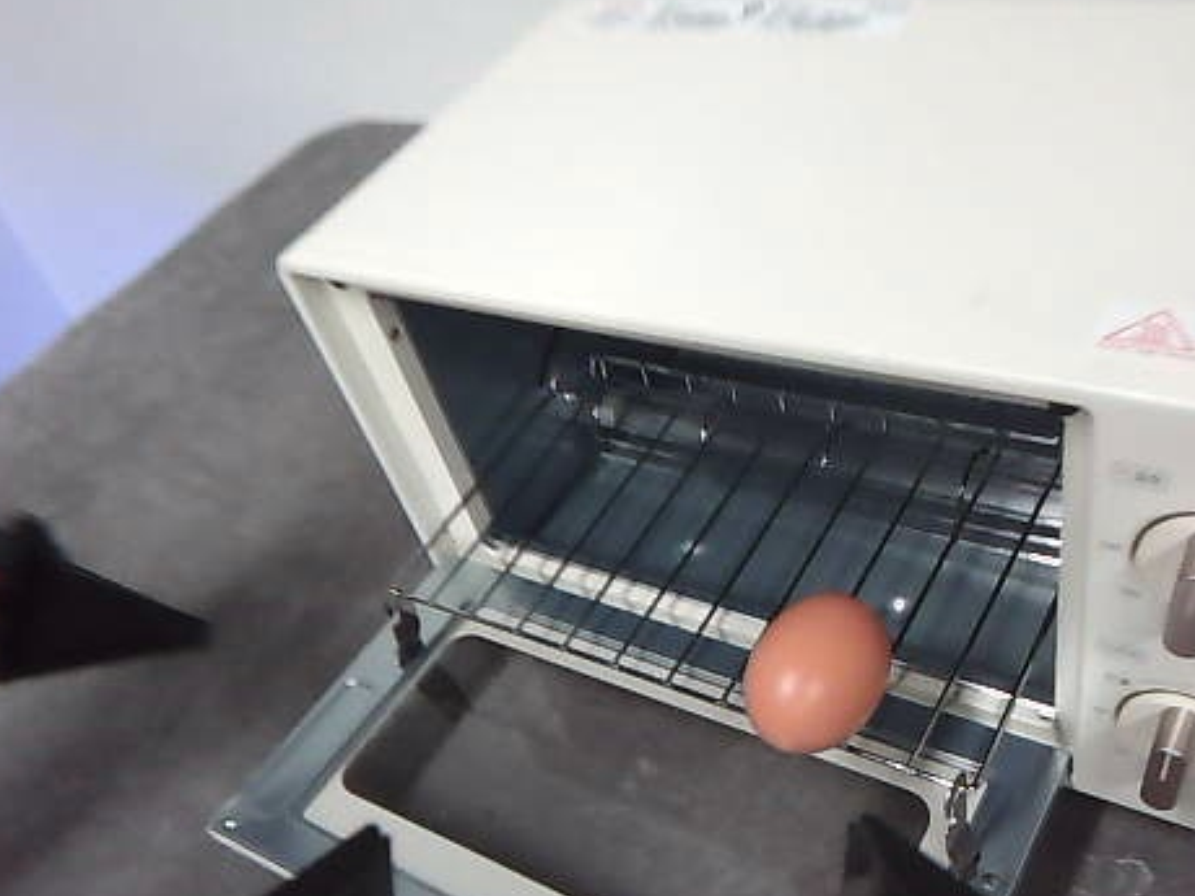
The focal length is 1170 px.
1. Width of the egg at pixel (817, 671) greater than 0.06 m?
nope
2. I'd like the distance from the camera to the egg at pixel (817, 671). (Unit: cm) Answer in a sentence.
From the viewpoint of this photo, the egg at pixel (817, 671) is 37.0 cm away.
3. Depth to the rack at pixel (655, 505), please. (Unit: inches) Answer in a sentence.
Looking through the camera, the rack at pixel (655, 505) is about 21.8 in away.
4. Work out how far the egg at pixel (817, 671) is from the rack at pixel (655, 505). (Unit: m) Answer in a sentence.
Measured in 3D, the distance from the egg at pixel (817, 671) to the rack at pixel (655, 505) is 0.201 m.
